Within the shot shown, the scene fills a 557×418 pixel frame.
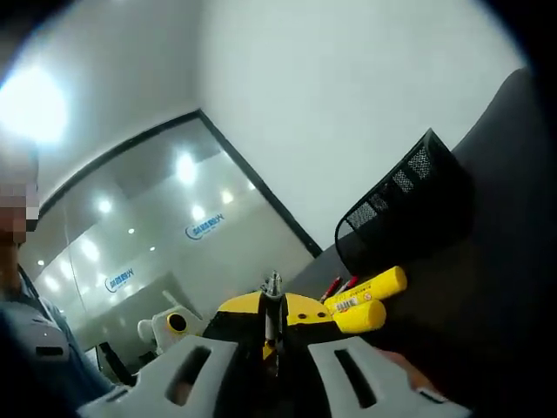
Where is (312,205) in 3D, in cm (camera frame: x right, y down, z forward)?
(18.6, -1.1, 93.6)

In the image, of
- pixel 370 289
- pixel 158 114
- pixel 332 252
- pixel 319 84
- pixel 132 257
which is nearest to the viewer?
pixel 370 289

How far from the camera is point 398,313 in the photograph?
4.54 inches

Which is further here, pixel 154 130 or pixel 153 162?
pixel 154 130

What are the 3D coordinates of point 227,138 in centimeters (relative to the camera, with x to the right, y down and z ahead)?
(-37.4, -53.4, 130.0)

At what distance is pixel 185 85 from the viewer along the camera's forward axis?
3.918ft

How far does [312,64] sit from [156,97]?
1.317 meters

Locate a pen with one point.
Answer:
(271, 318)

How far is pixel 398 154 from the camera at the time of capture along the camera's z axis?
0.471m

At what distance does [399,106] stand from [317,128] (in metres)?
0.347

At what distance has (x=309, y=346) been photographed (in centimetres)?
5.6

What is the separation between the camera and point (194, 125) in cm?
138.4

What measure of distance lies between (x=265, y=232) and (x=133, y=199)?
918mm

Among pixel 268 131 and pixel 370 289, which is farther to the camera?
pixel 268 131

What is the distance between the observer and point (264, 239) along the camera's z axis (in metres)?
1.067

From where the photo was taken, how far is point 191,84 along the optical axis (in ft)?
4.006

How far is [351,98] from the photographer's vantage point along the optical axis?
49.6cm

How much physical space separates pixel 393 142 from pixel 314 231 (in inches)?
26.45
